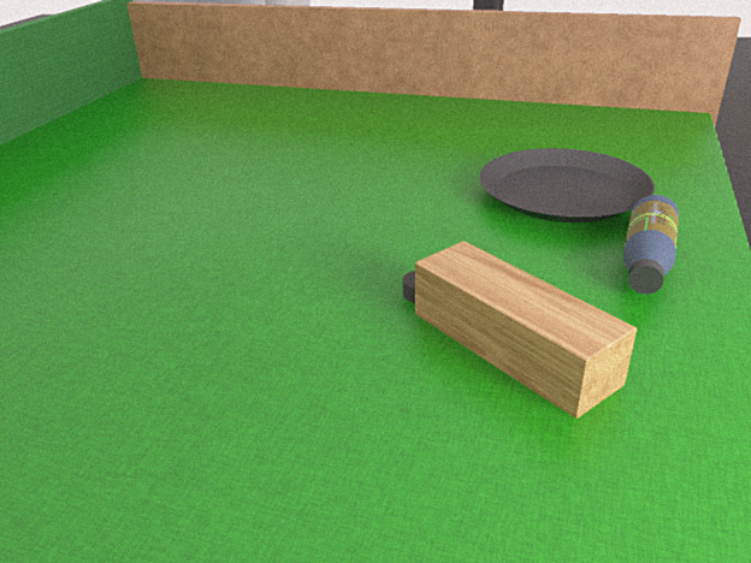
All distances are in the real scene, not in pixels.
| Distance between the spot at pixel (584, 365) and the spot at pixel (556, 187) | 41.0 cm |
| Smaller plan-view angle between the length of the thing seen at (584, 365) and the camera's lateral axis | 51 degrees |
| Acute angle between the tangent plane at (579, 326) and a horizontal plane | 0 degrees |
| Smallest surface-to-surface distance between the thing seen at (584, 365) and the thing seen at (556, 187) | 15.6 cm |
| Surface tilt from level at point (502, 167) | 38 degrees |
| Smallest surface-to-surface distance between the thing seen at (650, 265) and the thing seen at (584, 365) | 10.6 cm |
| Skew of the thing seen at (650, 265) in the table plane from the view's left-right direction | 68 degrees |
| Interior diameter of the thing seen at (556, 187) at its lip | 19.8 cm |
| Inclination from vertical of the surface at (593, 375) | 0 degrees |
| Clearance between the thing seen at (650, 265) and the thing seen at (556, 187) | 0.7 cm |
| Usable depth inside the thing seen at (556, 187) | 1.6 cm |
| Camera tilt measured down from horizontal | 32 degrees |
